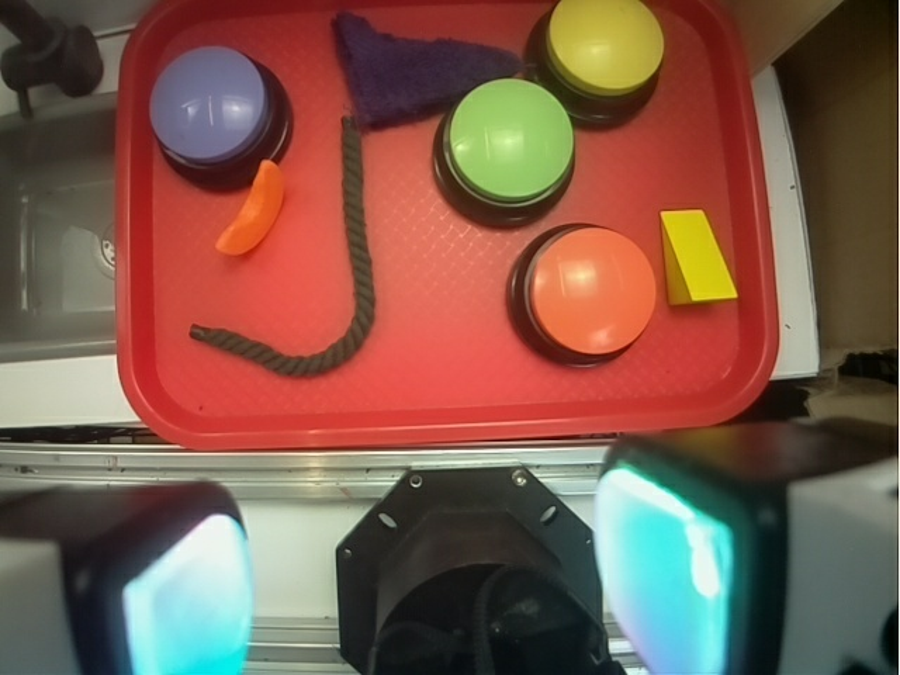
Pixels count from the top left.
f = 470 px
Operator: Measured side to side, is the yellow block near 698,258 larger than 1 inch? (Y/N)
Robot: Y
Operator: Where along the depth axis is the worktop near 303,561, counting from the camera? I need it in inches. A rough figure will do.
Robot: 11 inches
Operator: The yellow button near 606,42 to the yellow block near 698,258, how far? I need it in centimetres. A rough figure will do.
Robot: 14 centimetres
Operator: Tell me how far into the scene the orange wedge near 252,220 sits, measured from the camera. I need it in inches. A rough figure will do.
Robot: 10 inches
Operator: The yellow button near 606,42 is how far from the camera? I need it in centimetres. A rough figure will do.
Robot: 26 centimetres
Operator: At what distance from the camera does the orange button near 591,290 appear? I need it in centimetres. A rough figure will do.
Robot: 25 centimetres
